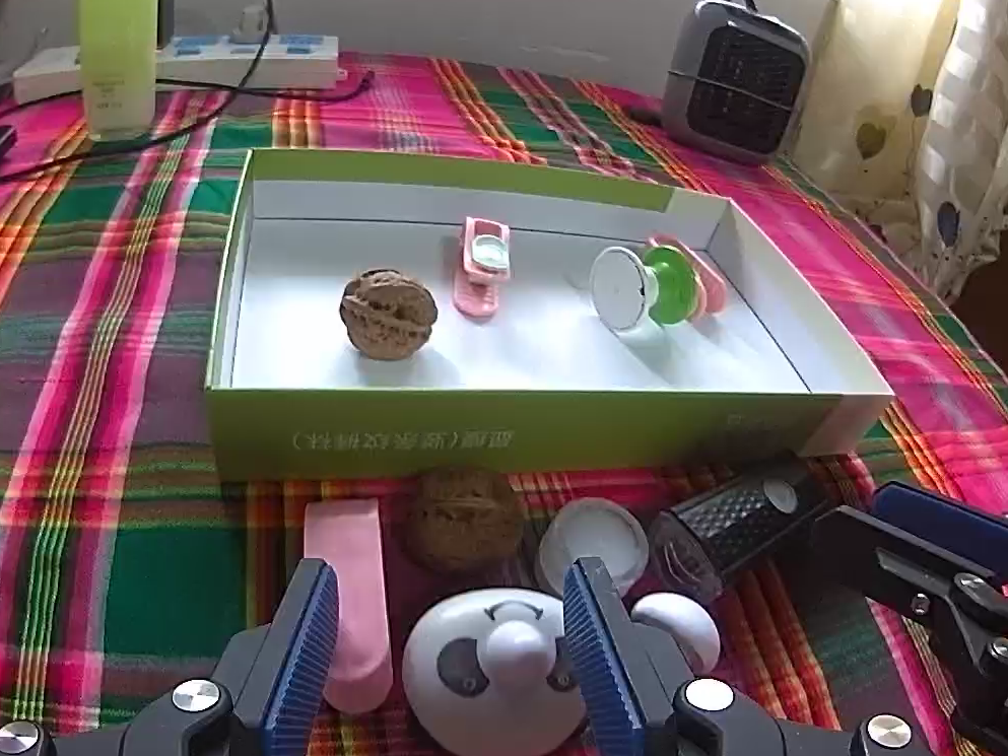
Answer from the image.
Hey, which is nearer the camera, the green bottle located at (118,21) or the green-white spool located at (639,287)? green-white spool
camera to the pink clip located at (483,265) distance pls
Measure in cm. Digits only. 22
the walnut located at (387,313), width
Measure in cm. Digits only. 3
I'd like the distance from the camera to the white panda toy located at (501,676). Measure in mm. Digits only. 124
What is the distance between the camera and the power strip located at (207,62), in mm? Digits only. 369
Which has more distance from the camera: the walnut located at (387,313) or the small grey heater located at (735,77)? small grey heater
